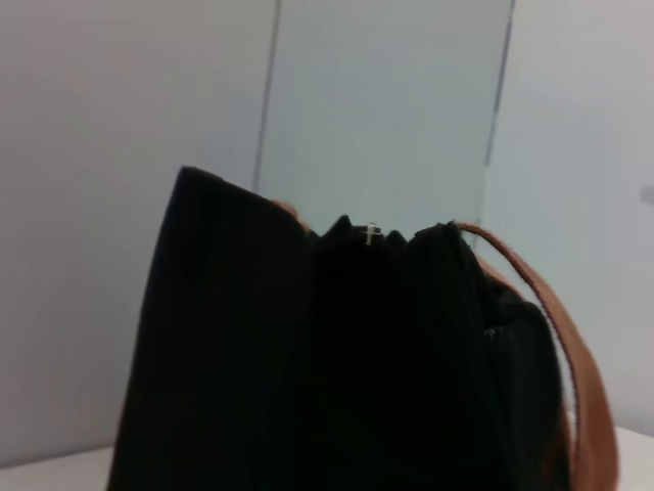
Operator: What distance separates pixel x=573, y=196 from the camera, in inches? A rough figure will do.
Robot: approx. 30 inches
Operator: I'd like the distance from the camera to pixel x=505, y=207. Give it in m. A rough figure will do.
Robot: approx. 0.80 metres
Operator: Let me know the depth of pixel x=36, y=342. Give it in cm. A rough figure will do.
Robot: approx. 39 centimetres
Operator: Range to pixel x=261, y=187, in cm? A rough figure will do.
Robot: approx. 50 centimetres
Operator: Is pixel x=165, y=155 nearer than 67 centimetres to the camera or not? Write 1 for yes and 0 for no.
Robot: 1
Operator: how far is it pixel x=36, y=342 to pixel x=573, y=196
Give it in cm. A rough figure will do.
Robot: approx. 62 centimetres
